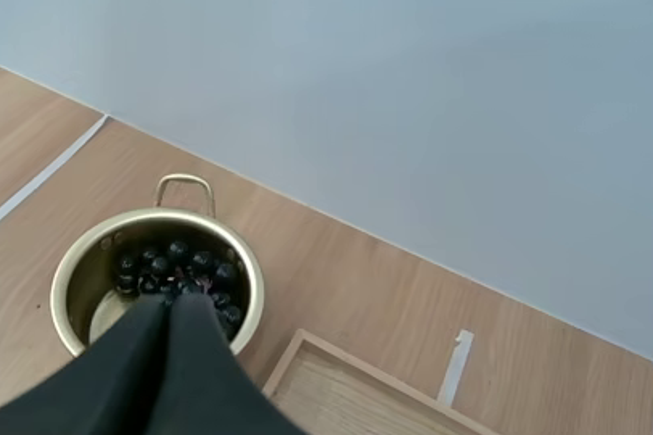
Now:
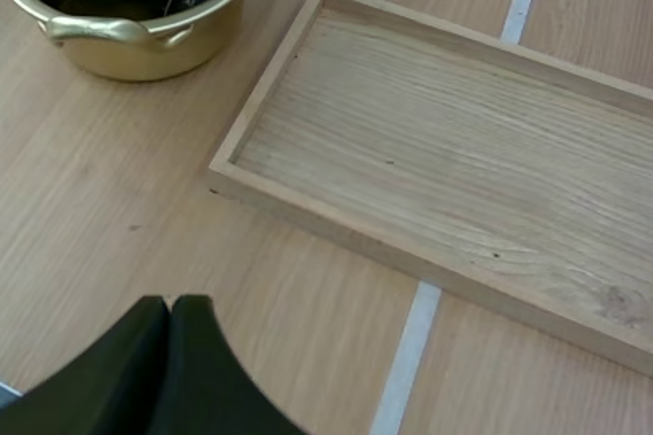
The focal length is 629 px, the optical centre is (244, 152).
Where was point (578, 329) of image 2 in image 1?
out of view
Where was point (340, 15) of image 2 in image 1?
[314, 357]
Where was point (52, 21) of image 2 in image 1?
hidden
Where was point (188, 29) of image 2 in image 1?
hidden
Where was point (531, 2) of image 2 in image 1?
[467, 357]
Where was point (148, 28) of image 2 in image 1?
hidden
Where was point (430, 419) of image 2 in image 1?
out of view
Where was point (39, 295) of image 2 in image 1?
out of view
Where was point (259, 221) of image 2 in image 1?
out of view
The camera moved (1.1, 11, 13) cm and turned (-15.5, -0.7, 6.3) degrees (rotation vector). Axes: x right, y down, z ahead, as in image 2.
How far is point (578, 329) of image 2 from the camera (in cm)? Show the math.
In image 1: out of view, so can't triangulate
Depth ≈ 30.3 cm
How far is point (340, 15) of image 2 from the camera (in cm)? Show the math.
In image 1: (314, 357)
Lens distortion: small
With the camera's turn undone = (314, 357) rotated by (15.5, 0.7, -6.3) degrees = (330, 172)
Parallax in y = 172 - 15 = 157 px
Pixels from centre = 172 - 152 = 20 px
Depth = (focal length * move down - pixels from centre * move ahead) / parallax = (629 * 11 - 20 * 13) / 157 = (6919 - 260) / 157 = 6659 / 157 = 42.4 cm
